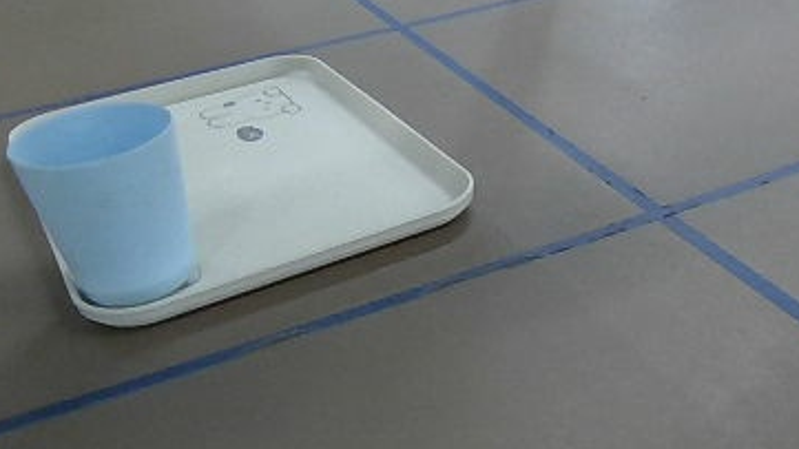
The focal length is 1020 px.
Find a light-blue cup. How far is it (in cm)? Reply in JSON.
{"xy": [96, 169], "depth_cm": 45.9}
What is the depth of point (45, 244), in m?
0.58
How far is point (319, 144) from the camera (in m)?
0.67
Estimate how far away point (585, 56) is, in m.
0.77
